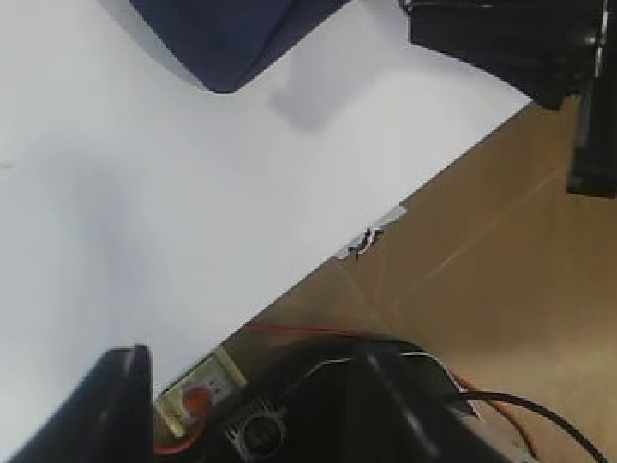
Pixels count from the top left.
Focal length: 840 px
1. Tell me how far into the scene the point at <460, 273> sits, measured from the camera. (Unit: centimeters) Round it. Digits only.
135
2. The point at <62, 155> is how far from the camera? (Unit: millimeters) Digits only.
405
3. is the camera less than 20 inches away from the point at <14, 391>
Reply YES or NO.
YES.
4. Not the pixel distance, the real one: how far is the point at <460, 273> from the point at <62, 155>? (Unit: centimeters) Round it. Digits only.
101
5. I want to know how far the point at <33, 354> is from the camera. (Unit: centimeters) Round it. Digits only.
39
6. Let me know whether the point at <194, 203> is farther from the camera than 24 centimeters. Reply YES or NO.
YES.
